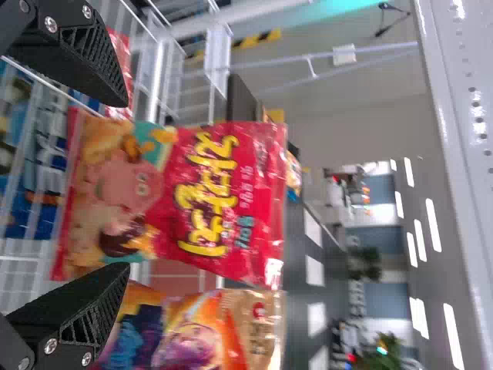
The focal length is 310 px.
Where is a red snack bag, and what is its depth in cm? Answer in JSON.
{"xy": [216, 215], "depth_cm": 28.1}
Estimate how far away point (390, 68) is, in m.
1.55
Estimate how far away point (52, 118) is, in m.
0.34
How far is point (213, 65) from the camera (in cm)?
171.9
